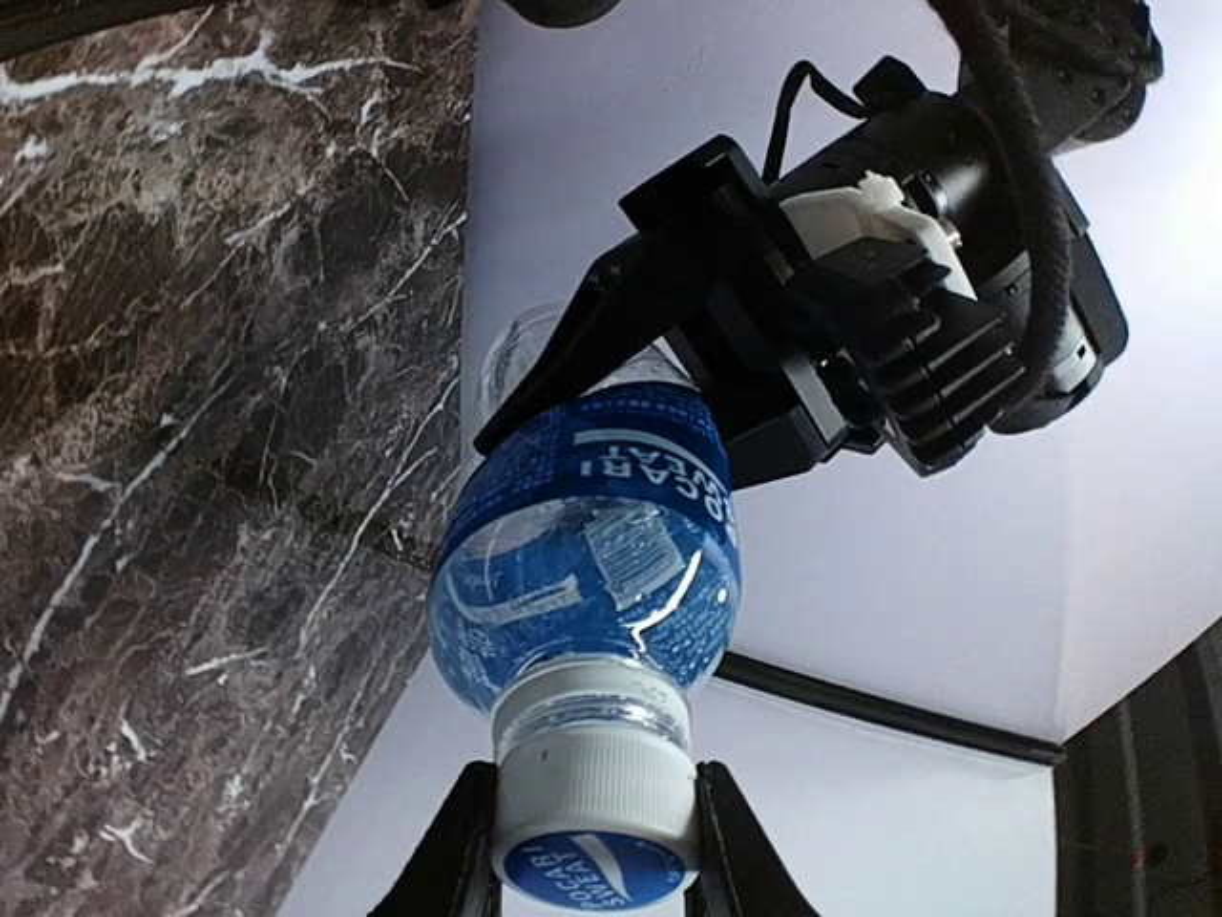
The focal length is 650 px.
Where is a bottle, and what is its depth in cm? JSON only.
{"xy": [583, 593], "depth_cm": 11.0}
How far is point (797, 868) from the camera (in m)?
0.647
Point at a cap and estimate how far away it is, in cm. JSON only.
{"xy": [596, 793], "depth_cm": 7.6}
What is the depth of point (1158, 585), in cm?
53.9
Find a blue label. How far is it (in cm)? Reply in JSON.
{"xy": [592, 870], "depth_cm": 7.7}
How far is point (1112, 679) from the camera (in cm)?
64.9
